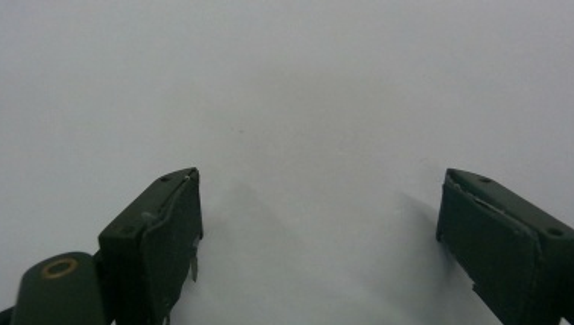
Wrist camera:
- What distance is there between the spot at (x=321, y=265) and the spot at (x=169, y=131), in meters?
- My estimate is 0.077 m.
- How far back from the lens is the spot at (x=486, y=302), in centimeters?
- 7.3 cm or so.
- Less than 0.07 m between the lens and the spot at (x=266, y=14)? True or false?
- False
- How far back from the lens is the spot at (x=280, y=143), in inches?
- Close to 5.0 in.
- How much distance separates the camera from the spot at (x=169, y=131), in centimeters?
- I'd say 13.0 cm.
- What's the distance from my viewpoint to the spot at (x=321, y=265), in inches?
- Approximately 4.2 in.
